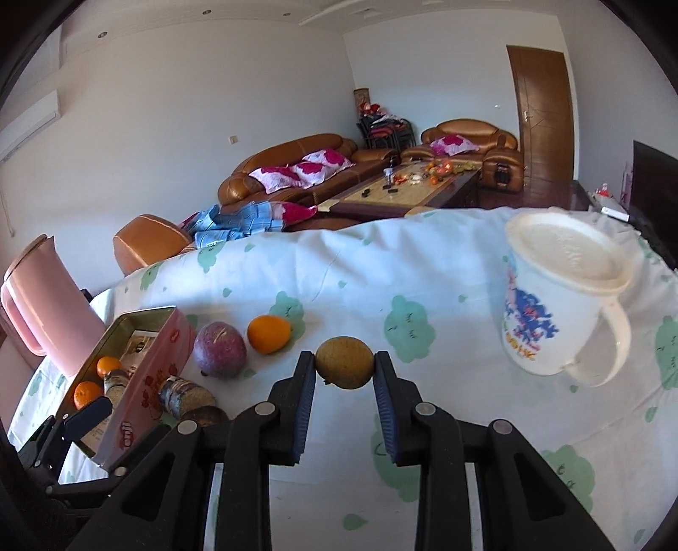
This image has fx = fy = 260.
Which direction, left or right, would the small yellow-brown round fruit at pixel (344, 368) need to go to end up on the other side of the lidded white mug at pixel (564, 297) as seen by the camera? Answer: right
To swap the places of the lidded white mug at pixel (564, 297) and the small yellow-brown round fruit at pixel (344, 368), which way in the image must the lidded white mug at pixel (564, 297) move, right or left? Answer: left
